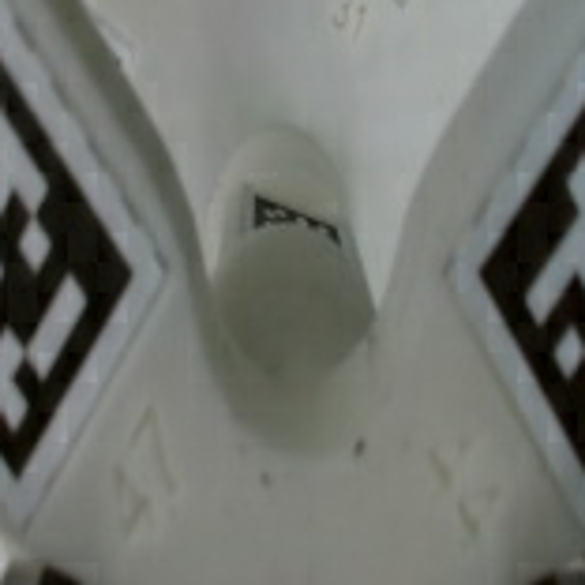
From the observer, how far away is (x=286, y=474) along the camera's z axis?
6.8 centimetres

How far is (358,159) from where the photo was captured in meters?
0.17

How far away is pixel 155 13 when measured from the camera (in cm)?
16.0

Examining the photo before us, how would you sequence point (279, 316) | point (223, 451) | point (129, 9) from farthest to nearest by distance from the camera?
point (129, 9), point (279, 316), point (223, 451)

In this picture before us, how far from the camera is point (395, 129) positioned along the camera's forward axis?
0.17 meters

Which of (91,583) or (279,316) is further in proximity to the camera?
(279,316)

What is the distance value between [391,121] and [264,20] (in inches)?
1.55

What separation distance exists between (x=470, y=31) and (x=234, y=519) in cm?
12.5

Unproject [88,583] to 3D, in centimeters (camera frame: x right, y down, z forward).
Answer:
(-2.4, 1.9, 6.9)

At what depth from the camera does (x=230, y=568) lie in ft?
0.23

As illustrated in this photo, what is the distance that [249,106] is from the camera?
0.546ft

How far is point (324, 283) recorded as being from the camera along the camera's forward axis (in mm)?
105

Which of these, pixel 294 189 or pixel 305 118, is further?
pixel 305 118

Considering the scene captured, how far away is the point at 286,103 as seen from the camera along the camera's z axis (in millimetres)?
167

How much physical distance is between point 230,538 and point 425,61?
0.391 feet

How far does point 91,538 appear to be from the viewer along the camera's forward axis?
2.66 inches

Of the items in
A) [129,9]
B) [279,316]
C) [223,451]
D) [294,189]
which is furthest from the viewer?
[129,9]

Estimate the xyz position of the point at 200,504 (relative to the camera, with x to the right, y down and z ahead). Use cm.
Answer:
(-1.1, 1.4, 6.8)

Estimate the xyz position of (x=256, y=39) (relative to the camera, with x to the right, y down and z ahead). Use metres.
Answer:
(-0.010, -0.039, 0.163)

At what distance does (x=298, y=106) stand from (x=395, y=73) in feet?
0.09

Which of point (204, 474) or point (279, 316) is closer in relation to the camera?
point (204, 474)
